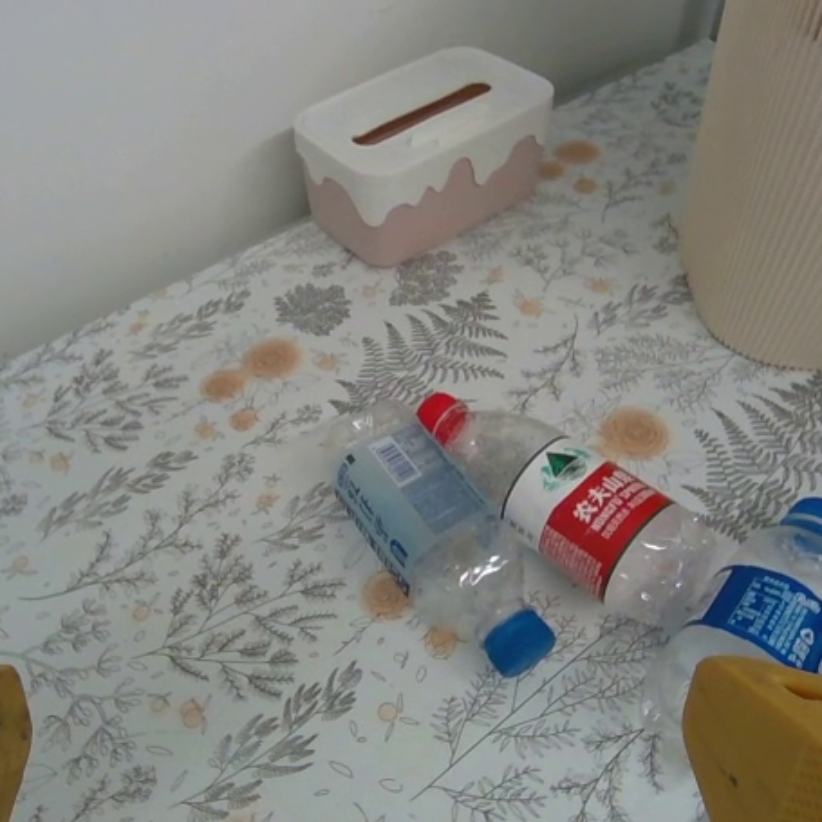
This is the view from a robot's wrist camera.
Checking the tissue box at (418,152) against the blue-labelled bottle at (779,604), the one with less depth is the blue-labelled bottle.
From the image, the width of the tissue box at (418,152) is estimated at 20.5 cm.
